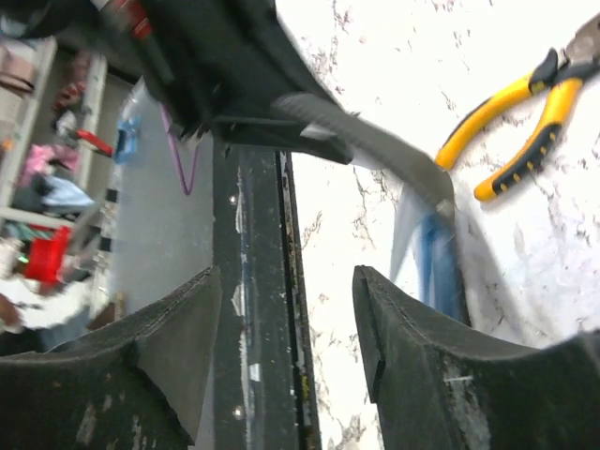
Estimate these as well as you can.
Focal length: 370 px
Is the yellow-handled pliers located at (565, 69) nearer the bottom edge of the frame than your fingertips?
no

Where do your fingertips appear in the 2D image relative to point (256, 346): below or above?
above

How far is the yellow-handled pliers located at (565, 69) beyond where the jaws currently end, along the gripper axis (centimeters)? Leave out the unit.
12.7

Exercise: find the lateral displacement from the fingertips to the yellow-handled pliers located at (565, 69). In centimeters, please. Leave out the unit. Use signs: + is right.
16.1

